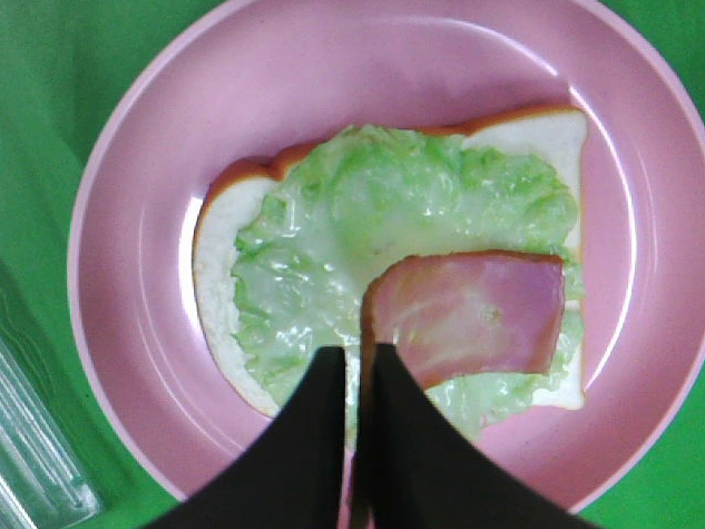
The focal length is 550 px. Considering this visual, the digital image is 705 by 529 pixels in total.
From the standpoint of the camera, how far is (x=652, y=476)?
24.4 centimetres

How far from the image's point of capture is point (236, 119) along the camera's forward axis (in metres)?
0.177

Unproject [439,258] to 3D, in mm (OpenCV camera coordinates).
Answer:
(28, -2, 175)

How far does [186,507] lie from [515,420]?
0.177 meters

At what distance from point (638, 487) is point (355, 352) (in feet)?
0.495

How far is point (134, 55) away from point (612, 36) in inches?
5.81

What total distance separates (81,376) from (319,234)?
111mm

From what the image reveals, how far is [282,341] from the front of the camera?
7.28 inches

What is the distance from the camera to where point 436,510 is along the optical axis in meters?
0.063

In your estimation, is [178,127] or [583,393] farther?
[583,393]

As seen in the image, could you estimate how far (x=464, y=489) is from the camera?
2.69 inches

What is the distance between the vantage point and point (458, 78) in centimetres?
17.8

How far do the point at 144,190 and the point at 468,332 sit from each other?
112mm

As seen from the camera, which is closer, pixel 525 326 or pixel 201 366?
pixel 525 326

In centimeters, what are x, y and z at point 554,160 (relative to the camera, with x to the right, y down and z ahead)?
(6.4, -3.3, 17.3)

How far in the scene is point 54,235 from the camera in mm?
194

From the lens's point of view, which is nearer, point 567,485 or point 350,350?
point 350,350

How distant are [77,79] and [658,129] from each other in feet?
0.614

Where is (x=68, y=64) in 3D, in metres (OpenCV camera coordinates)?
(-0.093, -0.065, 0.178)

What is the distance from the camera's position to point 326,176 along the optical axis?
0.168 m

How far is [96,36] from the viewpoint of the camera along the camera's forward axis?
17.6 centimetres
